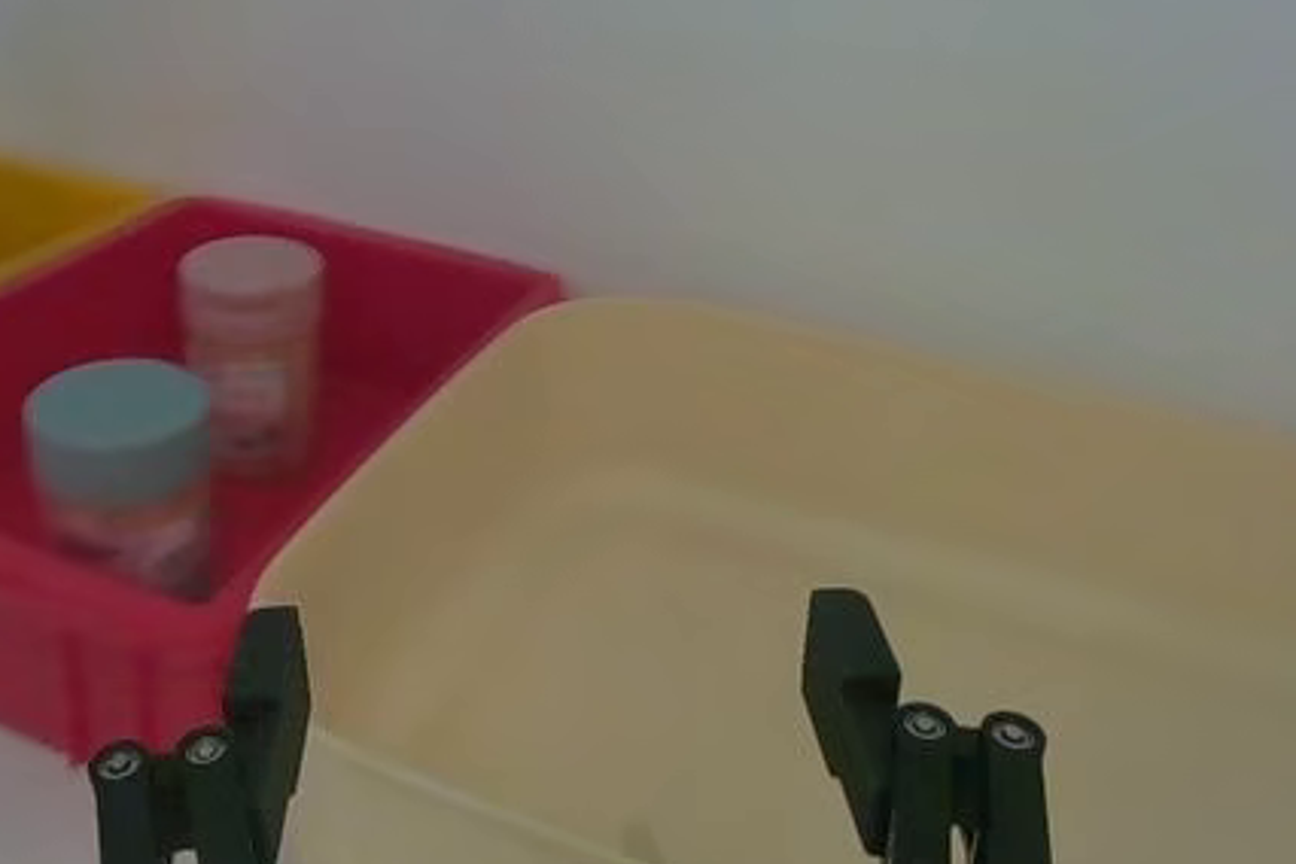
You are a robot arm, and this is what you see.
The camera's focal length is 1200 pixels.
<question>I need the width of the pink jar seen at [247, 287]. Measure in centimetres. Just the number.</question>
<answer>4.6</answer>
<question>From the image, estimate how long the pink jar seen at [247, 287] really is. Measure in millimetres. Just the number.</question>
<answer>86</answer>
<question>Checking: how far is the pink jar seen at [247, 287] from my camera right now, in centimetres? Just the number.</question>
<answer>41.1</answer>
